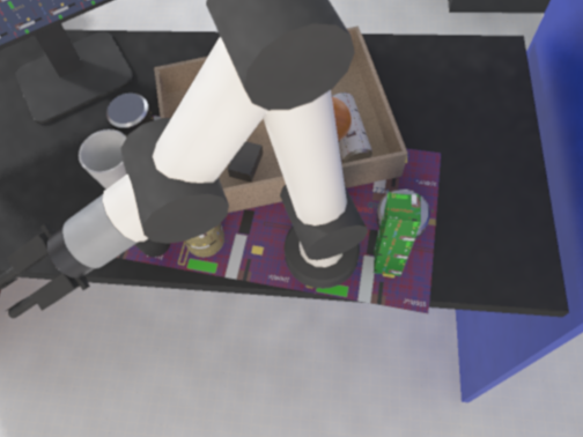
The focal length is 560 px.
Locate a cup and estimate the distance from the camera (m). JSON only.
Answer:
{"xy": [103, 156], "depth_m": 0.985}

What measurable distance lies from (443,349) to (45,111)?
1272 mm

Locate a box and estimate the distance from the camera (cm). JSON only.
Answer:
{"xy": [397, 232], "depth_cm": 78.4}

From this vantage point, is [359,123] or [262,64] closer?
[262,64]

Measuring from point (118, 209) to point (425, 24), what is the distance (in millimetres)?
1987

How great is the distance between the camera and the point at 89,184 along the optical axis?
1.024m

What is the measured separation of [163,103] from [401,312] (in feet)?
3.465

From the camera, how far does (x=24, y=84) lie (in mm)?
1123

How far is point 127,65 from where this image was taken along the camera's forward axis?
3.725 ft

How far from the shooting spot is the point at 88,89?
1110 mm

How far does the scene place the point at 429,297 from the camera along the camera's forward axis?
91.1 cm

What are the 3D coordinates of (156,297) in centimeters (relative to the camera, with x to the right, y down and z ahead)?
(-43.5, 25.5, 179.8)

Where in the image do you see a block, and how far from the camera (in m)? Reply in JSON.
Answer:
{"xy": [245, 162], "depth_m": 0.995}

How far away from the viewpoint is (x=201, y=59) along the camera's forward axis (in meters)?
1.049

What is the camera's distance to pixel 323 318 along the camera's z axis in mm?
1754

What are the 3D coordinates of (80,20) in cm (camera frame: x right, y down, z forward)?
(-92.2, -86.6, 235.7)

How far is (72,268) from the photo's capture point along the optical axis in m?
0.620

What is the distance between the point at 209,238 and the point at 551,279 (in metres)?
0.544
